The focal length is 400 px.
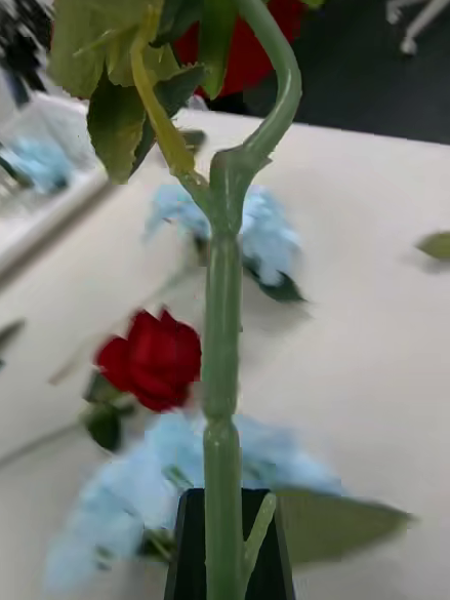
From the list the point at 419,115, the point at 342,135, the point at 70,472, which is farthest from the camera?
the point at 419,115

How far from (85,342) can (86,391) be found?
7.6cm

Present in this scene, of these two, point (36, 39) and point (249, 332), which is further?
point (36, 39)

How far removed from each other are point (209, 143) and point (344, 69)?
1.740m

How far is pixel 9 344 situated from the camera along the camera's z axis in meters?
0.522

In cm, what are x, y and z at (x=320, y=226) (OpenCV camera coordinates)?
(10.0, -7.7, 42.3)

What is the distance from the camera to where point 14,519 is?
1.174 ft

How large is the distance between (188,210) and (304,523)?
0.823 feet

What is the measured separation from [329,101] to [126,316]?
1.811 m

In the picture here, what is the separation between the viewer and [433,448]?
262mm

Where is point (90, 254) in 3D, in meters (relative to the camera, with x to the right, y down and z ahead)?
(-0.191, -0.064, 0.571)

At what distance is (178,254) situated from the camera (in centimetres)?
48.9

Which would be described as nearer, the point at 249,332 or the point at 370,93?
the point at 249,332

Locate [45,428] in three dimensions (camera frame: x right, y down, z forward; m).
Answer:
(-0.184, 0.131, 0.408)

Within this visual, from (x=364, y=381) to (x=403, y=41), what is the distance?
6.846 feet

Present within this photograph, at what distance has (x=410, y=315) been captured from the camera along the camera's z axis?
0.324 metres

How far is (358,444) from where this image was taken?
0.925 ft

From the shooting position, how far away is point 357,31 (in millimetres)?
2157

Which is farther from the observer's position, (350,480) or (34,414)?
(34,414)

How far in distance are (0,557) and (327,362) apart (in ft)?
1.066

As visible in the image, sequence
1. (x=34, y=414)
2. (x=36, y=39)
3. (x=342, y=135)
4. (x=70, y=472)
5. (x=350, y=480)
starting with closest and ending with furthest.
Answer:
(x=350, y=480) < (x=70, y=472) < (x=34, y=414) < (x=342, y=135) < (x=36, y=39)

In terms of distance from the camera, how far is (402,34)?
6.379ft

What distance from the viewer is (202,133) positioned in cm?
64.4
